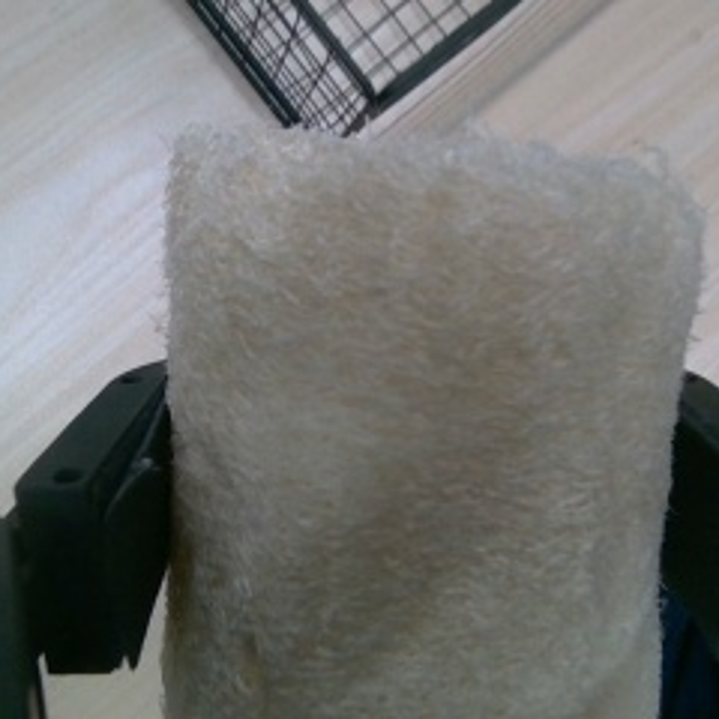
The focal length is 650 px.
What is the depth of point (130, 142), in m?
0.233
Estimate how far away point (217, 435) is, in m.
0.071
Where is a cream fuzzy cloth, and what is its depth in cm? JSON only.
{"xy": [432, 286], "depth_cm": 6.3}
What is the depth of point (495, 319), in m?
0.063
